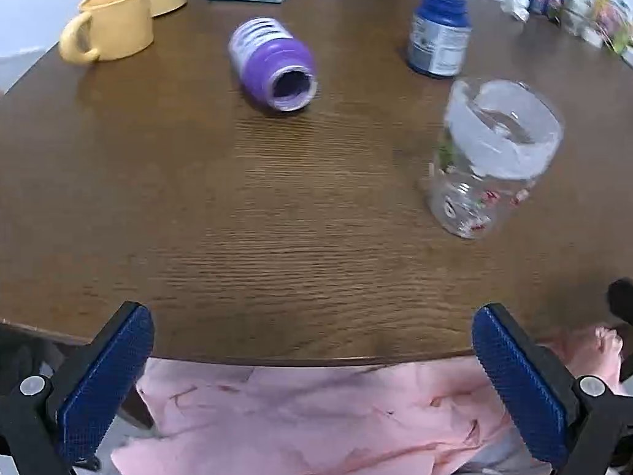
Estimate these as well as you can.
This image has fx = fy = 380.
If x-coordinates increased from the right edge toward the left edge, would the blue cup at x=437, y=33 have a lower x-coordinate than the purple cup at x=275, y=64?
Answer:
yes
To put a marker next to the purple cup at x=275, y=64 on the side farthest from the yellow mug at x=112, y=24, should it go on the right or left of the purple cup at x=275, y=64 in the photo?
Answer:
right
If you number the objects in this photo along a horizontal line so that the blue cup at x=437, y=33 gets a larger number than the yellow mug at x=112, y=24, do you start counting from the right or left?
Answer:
left
